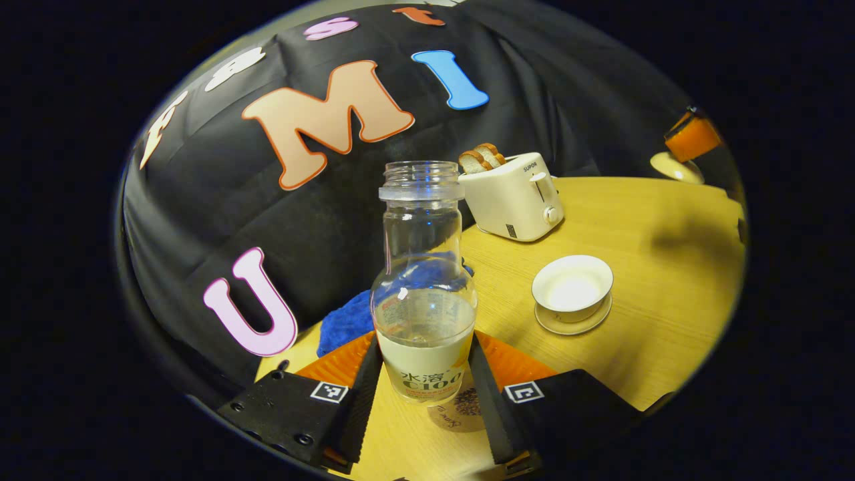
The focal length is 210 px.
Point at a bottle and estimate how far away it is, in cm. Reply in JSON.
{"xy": [423, 289], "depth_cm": 9.2}
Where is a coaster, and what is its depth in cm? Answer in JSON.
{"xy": [548, 316], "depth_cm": 20.7}
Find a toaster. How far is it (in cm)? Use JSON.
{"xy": [509, 192], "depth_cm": 33.9}
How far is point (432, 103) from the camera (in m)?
0.452
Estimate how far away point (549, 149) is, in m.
0.650
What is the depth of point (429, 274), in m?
0.093
